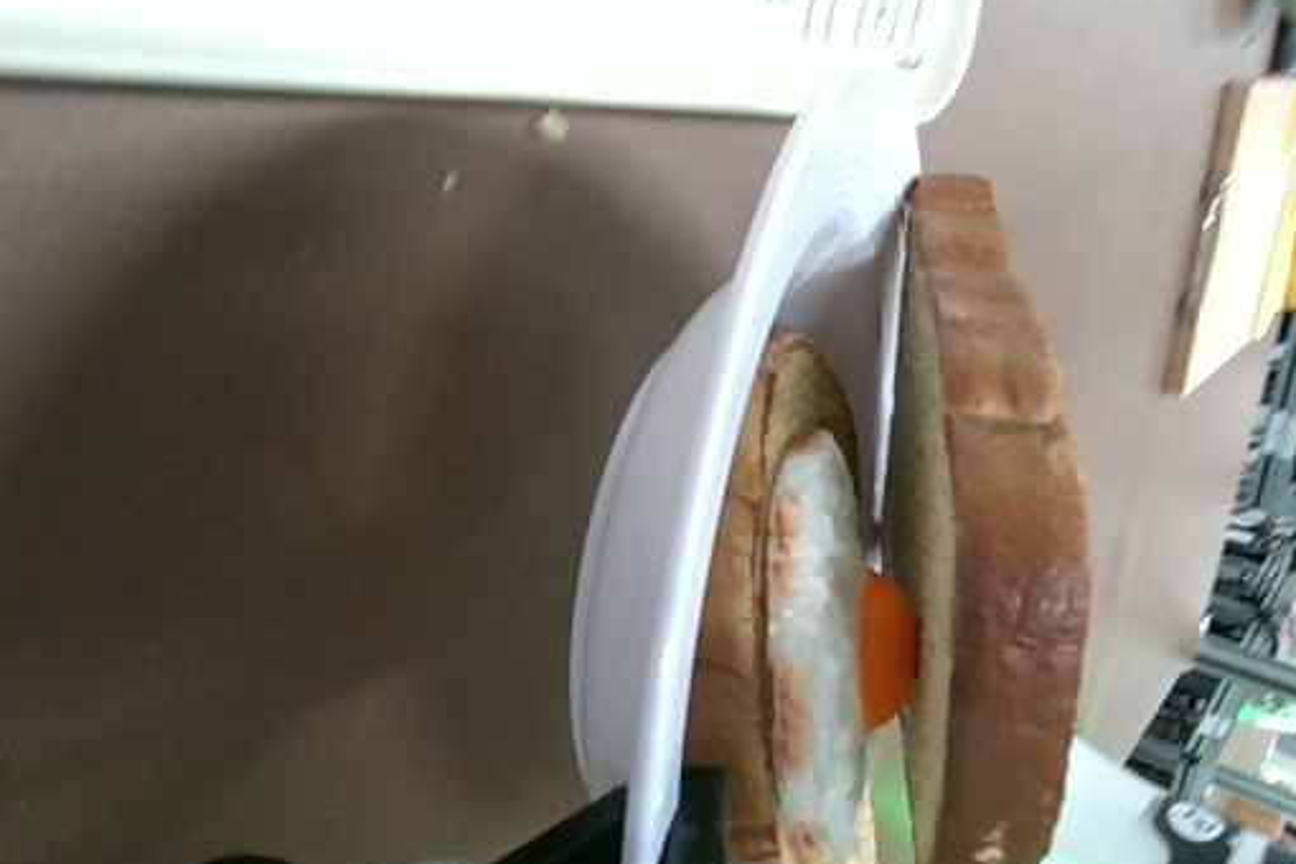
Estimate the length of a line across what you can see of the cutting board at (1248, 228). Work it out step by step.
True span ≈ 23.8 cm
Endpoints: (1218, 366), (1281, 78)
Apparent span = √((1281 - 1218)² + (366 - 78)²) = 295 px
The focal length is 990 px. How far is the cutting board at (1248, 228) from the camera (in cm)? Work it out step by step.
Depth = focal length × true span / apparent span = 990 × 23.8 / 295 = 79.9 cm
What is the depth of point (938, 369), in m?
0.160
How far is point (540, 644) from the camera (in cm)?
27.1
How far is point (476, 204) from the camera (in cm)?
21.8
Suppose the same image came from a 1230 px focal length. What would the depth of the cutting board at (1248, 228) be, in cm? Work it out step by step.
Depth = focal length × true span / apparent span = 1230 × 23.8 / 295 = 99.2 cm
